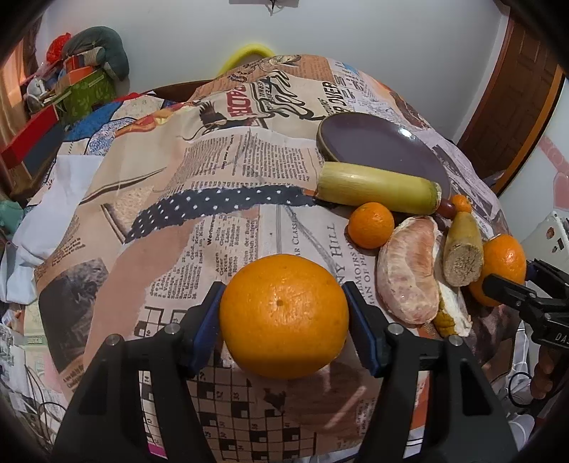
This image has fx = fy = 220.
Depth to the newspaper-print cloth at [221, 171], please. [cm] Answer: 18.8 cm
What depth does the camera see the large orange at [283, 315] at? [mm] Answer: 83 mm
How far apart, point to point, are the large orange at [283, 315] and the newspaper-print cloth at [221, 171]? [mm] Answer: 148 mm
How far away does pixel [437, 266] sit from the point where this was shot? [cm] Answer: 13.7 cm
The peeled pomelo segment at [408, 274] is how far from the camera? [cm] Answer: 13.0 cm
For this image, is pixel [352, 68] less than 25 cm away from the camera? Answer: No
